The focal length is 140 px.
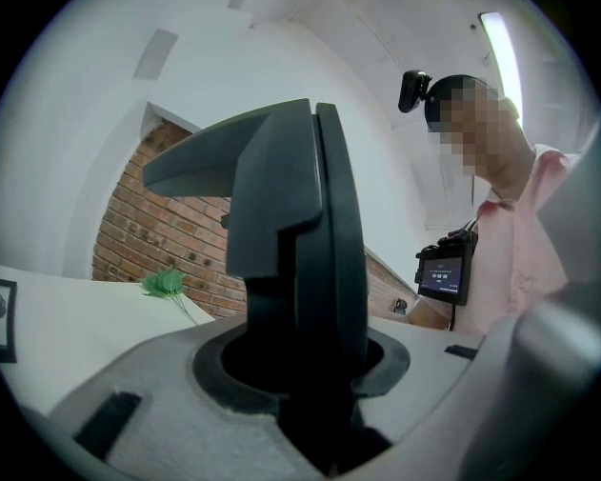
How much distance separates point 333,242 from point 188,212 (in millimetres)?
756

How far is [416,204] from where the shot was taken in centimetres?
203.2

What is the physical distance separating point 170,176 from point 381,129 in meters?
1.959

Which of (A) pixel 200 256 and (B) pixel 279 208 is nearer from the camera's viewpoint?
(B) pixel 279 208

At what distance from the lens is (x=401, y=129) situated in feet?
4.455

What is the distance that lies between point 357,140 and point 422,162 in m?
1.528

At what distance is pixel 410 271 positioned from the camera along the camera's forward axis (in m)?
2.111

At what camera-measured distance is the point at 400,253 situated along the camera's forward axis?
1705 millimetres

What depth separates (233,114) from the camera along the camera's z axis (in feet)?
1.601

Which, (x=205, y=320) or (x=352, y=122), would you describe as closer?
(x=205, y=320)

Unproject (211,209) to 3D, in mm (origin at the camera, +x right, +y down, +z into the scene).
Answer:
(-435, -154, 630)

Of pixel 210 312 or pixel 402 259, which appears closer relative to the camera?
pixel 210 312

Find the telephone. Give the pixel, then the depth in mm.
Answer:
(299, 234), 64 mm

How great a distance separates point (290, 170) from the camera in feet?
0.218

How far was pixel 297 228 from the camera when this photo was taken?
63 millimetres

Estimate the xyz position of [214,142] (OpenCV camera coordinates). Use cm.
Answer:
(-6.6, -7.5, 8.7)

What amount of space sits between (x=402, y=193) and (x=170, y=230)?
2.287 meters

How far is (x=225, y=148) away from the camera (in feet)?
0.274
